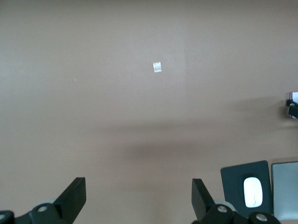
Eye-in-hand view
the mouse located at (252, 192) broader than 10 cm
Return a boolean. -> False
